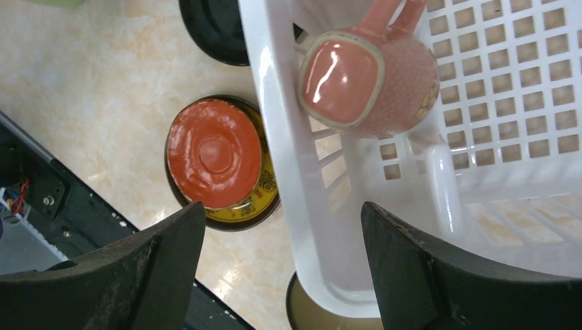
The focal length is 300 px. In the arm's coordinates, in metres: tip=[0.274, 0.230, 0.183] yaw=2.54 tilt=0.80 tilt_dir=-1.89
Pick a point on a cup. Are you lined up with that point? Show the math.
Cup: pixel (367, 65)
Spot straight below the gripper: (294, 198)
Error right in the image ≈ 0.039 m
Error up in the image ≈ 0.073 m
Image right, in the arm's axes = (cos(yaw), sin(yaw)) = (cos(2.54), sin(2.54)) = (-0.824, 0.566)
Image up, in the arm's axes = (-sin(yaw), cos(yaw)) = (-0.566, -0.824)
Move = error right · image right + error up · image up = 0.039 · (-0.824, 0.566) + 0.073 · (-0.566, -0.824) = (-0.073, -0.038) m
New position = tip + move = (0.274, 0.230) + (-0.073, -0.038) = (0.201, 0.192) m
Length of the move = √((-0.073)² + (-0.038)²) = 0.082 m
Lined up (within 0.02 m)? 0.082 ≥ 0.02, so no
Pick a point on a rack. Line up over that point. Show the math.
Rack: pixel (268, 104)
Spot straight below the gripper: (294, 198)
Error right in the image ≈ -0.016 m
Error up in the image ≈ 0.053 m
Image right, in the arm's axes = (cos(yaw), sin(yaw)) = (cos(2.54), sin(2.54)) = (-0.824, 0.566)
Image up, in the arm's axes = (-sin(yaw), cos(yaw)) = (-0.566, -0.824)
Move = error right · image right + error up · image up = -0.016 · (-0.824, 0.566) + 0.053 · (-0.566, -0.824) = (-0.017, -0.053) m
New position = tip + move = (0.274, 0.230) + (-0.017, -0.053) = (0.257, 0.177) m
Length of the move = √((-0.017)² + (-0.053)²) = 0.056 m
Lined up before the move (within 0.02 m)? 0.056 ≥ 0.02, so no
